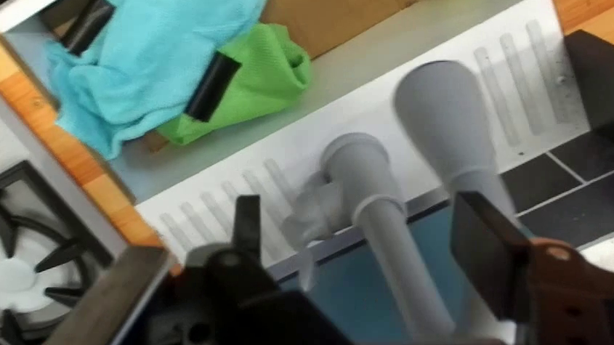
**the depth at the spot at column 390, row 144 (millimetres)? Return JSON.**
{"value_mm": 382}

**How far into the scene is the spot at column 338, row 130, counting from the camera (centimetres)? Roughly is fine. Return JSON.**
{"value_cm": 38}

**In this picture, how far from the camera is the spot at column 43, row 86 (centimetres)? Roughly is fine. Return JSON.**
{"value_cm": 35}

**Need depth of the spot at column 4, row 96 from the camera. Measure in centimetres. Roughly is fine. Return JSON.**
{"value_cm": 34}

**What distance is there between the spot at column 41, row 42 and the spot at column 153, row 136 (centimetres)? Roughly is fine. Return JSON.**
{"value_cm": 11}

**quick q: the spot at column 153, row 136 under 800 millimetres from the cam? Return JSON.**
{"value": true}

